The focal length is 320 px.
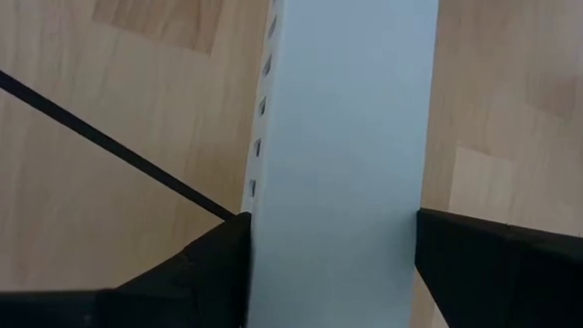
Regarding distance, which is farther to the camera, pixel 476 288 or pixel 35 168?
pixel 35 168

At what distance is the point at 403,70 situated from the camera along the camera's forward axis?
0.316 ft

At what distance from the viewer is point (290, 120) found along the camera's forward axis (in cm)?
9.1

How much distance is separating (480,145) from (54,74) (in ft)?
0.598

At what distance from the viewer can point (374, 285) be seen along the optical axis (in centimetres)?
9.1

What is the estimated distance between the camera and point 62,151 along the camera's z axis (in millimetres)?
107

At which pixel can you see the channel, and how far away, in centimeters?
(342, 153), 9.2 centimeters

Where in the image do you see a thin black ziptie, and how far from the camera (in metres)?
[103, 144], 0.111 metres

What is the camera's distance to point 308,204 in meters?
0.090

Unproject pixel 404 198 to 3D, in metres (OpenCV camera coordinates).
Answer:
(0.033, 0.010, 0.094)

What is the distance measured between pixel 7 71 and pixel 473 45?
0.623ft

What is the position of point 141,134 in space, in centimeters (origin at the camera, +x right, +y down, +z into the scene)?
(-5.2, -1.0, 11.3)

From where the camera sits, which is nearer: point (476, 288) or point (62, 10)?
point (476, 288)

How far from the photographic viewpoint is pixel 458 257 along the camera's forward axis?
7.7cm

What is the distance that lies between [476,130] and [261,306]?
13.8cm

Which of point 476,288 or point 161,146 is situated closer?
point 476,288

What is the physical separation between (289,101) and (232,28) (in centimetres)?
5.0

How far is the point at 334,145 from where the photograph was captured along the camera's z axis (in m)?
0.092

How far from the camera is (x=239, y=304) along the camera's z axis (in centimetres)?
8.3
